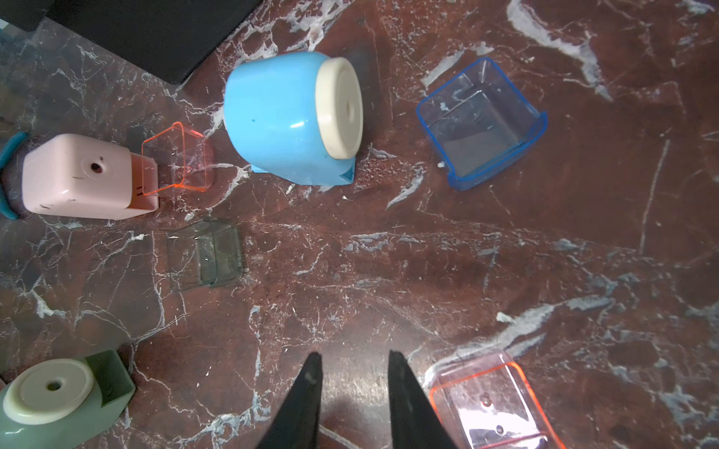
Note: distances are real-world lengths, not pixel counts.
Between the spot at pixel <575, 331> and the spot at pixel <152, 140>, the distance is 40.5cm.
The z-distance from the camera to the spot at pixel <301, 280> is 20.8cm.
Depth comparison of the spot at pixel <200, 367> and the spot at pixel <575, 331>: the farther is the spot at pixel <200, 367>.
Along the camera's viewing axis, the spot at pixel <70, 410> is 20.9cm out.
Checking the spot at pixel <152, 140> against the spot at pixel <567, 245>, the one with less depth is the spot at pixel <567, 245>.
